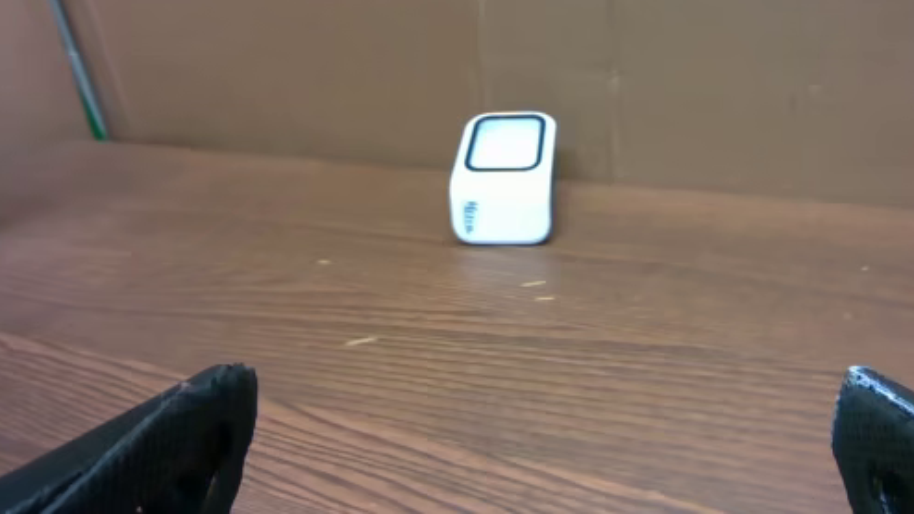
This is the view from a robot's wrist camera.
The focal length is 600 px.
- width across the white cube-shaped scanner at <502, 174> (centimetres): 9.1
